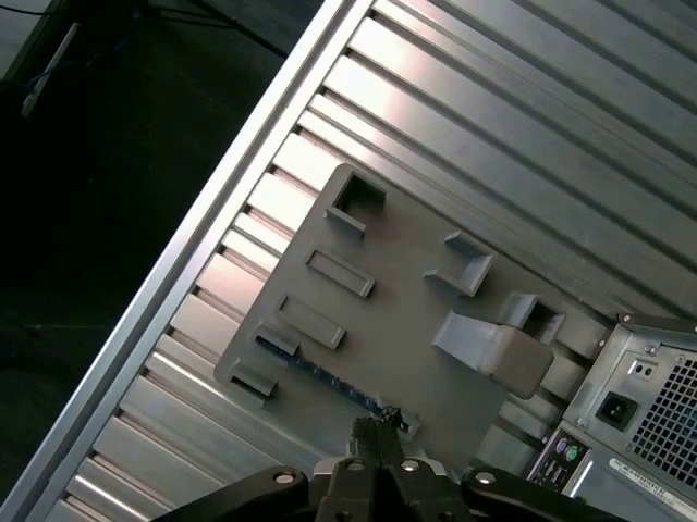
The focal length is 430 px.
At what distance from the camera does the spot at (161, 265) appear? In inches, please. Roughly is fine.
About 14 inches
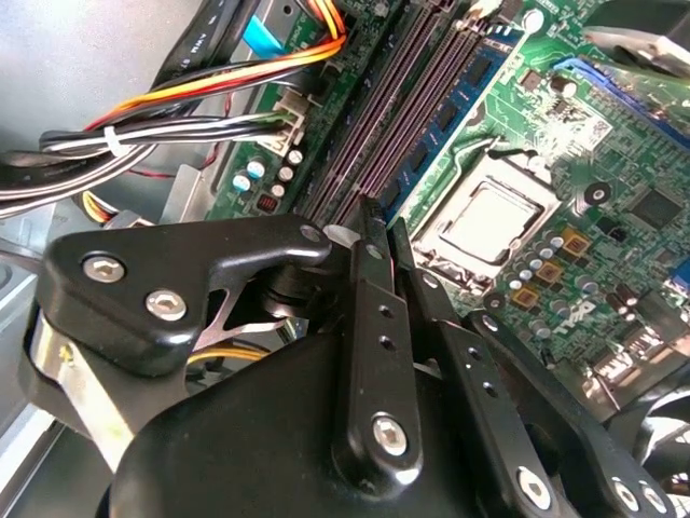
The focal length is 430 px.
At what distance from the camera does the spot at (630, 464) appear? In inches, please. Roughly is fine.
About 3 inches
